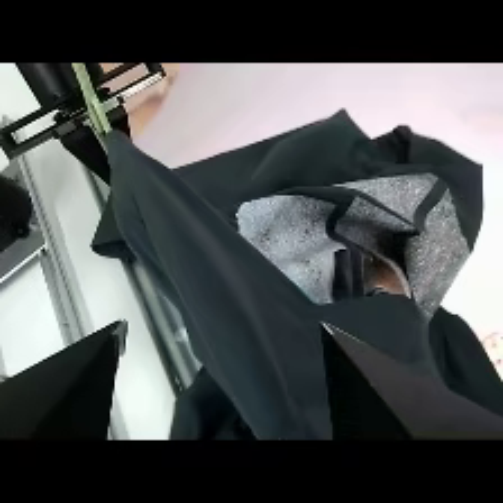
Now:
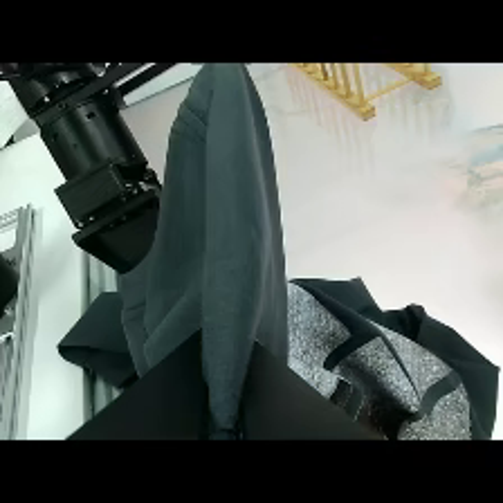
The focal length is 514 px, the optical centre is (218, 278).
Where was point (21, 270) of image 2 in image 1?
[27, 185]
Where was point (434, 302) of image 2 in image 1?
[420, 121]
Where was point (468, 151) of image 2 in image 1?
out of view
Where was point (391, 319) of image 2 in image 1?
[382, 146]
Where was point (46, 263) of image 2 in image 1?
[45, 170]
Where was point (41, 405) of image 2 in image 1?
[95, 298]
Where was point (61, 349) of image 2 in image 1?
[95, 247]
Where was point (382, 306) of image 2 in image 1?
[371, 134]
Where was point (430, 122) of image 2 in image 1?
out of view
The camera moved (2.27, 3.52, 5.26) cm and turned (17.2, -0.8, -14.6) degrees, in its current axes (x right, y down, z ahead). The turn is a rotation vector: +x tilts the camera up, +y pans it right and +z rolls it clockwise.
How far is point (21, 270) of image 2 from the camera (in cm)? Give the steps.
Same point in image 1: (27, 185)
Lens distortion: small
With the camera's turn undone = (27, 185) rotated by (-17.2, 0.8, 14.6) degrees = (49, 296)
Parallax in x = 49 - 21 = 28 px
Pixels from centre = 49 - 218 = -169 px
Depth = (focal length × move right - pixels from centre × move ahead) / parallax = (514 × 2.27 - (-169) × 5.26) / 28 = (1166.78 - (-888.94)) / 28 = 2055.72 / 28 = 73.4 cm
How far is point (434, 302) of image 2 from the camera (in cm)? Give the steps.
Same point in image 1: (420, 121)
Lens distortion: small
With the camera's turn undone = (420, 121) rotated by (-17.2, 0.8, 14.6) degrees = (435, 333)
Parallax in y = 333 - 302 = 31 px
Pixels from centre = 333 - 278 = 55 px
Depth = (focal length × move down - pixels from centre × move ahead) / parallax = (514 × 3.52 - 55 × 5.26) / 31 = (1809.28 - 289.3) / 31 = 1519.98 / 31 = 49.0 cm
